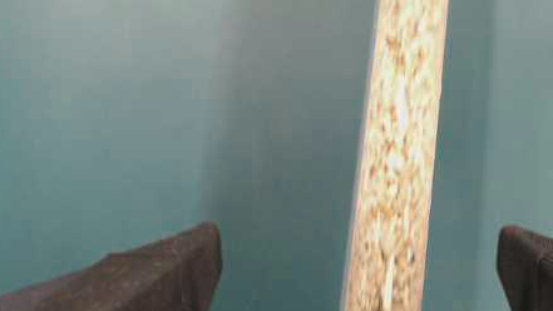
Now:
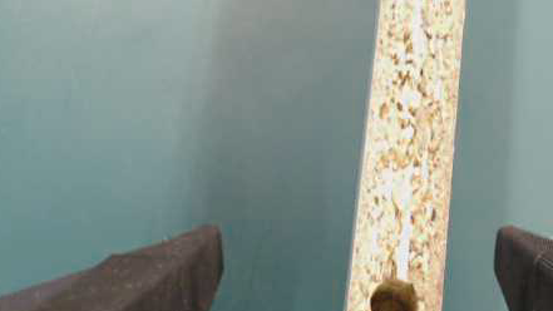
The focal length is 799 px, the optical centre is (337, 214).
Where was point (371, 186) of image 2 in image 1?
[362, 234]
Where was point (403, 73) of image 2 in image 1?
[389, 138]
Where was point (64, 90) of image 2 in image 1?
[98, 134]
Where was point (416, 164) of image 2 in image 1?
[400, 216]
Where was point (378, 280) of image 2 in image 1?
[367, 310]
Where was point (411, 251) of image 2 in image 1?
[395, 287]
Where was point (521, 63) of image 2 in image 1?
[492, 113]
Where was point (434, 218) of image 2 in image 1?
[413, 261]
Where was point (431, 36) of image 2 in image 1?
[413, 107]
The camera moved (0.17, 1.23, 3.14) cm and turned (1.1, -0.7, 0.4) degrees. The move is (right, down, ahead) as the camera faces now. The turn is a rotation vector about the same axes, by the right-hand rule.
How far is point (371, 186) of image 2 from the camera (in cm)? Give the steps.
In image 1: (362, 234)
Lens distortion: small
Corrected for the turn = (362, 234) rotated by (-1.1, 0.7, -0.4) degrees = (372, 249)
Shift in y = 249 - 186 = 63 px
Pixels from centre = 249 - 214 = 35 px
Depth = (focal length · move down - pixels from centre · move ahead) / shift = (799 · 1.23 - 35 · 3.14) / 63 = (982.77 - 109.9) / 63 = 872.87 / 63 = 13.9 cm
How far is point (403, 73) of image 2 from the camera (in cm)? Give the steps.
In image 1: (389, 138)
Lens distortion: small
Corrected for the turn = (389, 138) rotated by (-1.1, 0.7, -0.4) degrees = (398, 153)
Shift in y = 153 - 73 = 80 px
Pixels from centre = 153 - 214 = -61 px
Depth = (focal length · move down - pixels from centre · move ahead) / shift = (799 · 1.23 - (-61) · 3.14) / 80 = (982.77 - (-191.54)) / 80 = 1174.31 / 80 = 14.7 cm
